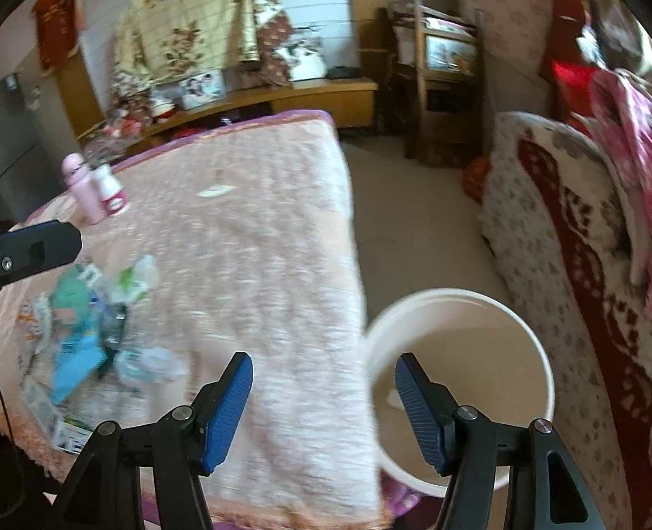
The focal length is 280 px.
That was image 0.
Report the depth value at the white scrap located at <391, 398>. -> 45.0 cm
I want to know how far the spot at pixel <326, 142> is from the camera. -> 53.0 cm
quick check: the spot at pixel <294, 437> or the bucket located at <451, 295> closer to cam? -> the spot at pixel <294, 437>
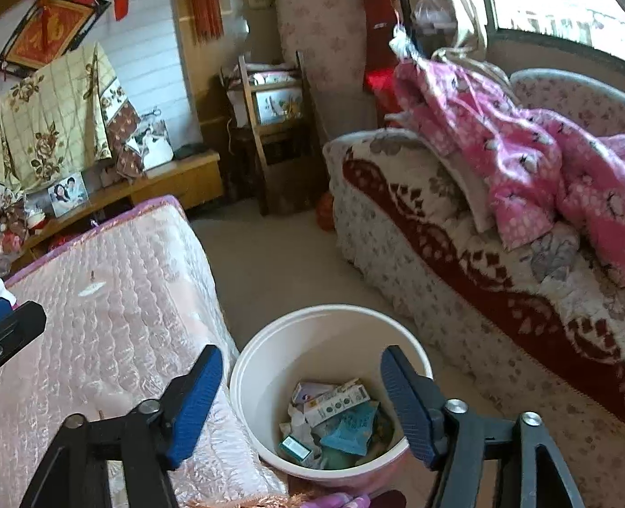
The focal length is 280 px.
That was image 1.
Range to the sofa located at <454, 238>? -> 52.7 cm
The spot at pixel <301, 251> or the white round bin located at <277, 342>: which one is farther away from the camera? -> the spot at pixel <301, 251>
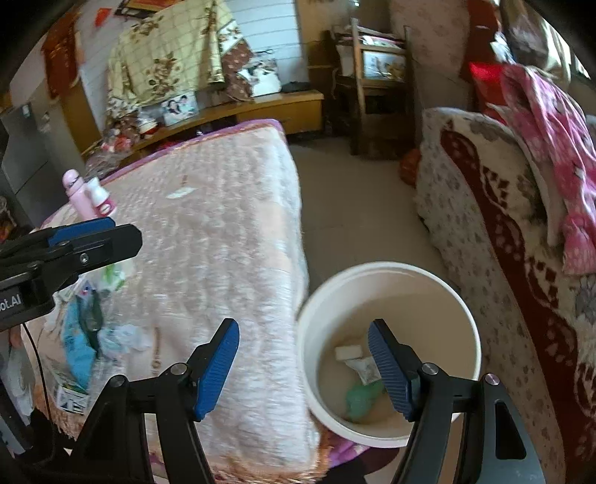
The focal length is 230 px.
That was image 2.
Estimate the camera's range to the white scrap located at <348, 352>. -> 44.4 cm
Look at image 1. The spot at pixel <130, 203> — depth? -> 131.6 cm
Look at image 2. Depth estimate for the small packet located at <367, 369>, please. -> 42.9 cm
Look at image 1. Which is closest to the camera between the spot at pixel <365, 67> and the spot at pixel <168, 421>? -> the spot at pixel <168, 421>
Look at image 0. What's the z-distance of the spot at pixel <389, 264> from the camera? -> 89.7 cm
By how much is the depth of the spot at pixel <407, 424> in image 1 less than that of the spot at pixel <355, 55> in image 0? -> 124.2 cm
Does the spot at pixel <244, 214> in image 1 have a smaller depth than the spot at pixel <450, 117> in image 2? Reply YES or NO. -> NO
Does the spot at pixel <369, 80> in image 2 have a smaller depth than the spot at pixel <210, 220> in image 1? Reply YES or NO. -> YES
